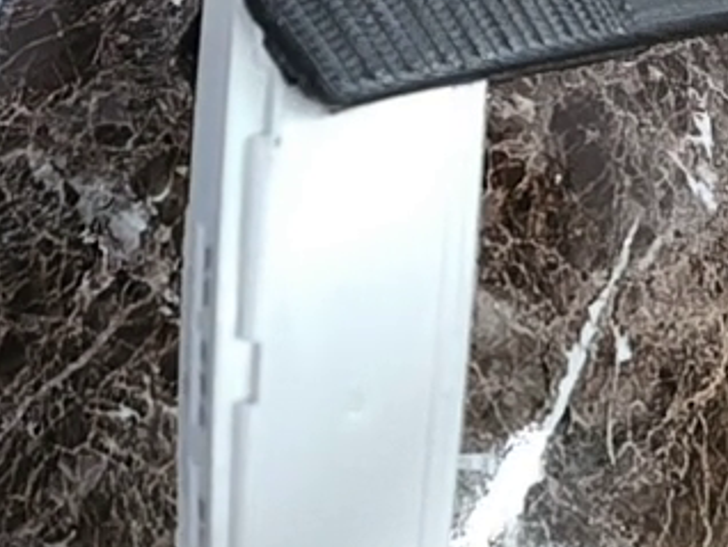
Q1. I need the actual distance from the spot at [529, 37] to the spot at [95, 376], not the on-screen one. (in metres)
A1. It comes to 0.156 metres.

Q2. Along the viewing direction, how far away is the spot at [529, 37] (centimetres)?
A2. 7.6 centimetres, roughly.

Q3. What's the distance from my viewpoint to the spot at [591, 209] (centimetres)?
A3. 25.8 centimetres, roughly.

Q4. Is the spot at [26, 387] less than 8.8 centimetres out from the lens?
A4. No.

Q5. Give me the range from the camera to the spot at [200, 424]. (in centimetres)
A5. The depth is 7.9 centimetres.

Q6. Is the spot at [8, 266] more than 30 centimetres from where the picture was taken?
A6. No.

